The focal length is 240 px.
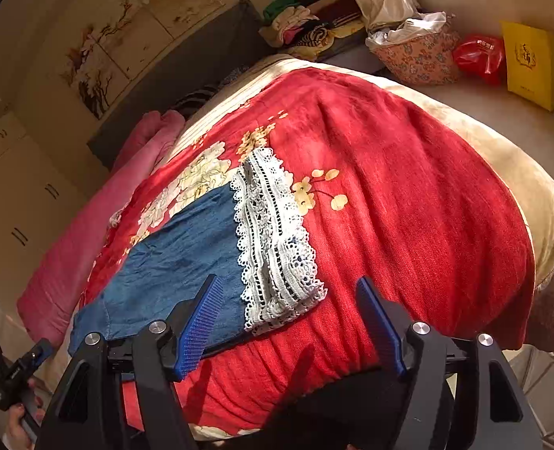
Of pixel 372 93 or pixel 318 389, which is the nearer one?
pixel 318 389

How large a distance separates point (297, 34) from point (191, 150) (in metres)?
1.242

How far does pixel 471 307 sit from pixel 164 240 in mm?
369

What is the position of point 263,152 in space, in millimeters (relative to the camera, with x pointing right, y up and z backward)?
(-16, 83, -269)

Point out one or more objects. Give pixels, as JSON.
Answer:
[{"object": "lace hem", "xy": [275, 235]}, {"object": "wall beneath painted panels", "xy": [58, 116]}]

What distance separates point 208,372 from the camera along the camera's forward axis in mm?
186

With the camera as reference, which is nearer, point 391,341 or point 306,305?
point 391,341

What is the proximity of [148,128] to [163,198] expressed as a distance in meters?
1.254

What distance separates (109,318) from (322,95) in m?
0.502

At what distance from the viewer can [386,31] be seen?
3.139 ft

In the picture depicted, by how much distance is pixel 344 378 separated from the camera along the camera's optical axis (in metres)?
0.154

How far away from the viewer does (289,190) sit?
252mm

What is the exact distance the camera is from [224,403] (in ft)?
0.577

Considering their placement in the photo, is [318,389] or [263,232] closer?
[318,389]

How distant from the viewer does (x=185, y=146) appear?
2.745 feet

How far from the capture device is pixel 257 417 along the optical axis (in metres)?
0.174

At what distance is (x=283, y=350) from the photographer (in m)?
0.166

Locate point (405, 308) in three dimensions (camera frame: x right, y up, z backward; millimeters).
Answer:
(83, -56, -135)
